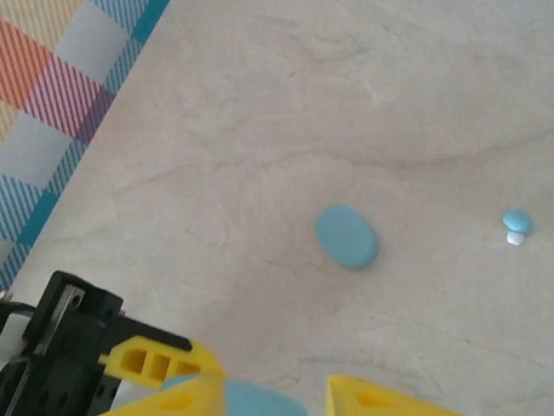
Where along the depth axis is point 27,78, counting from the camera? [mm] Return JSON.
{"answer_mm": 613}
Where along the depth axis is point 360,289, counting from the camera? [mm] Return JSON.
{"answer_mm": 417}
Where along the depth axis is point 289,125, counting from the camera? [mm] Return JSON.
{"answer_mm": 505}
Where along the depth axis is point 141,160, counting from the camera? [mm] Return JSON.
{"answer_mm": 593}
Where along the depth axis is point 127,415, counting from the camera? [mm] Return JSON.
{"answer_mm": 73}
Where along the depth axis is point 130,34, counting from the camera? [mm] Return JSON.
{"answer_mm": 706}
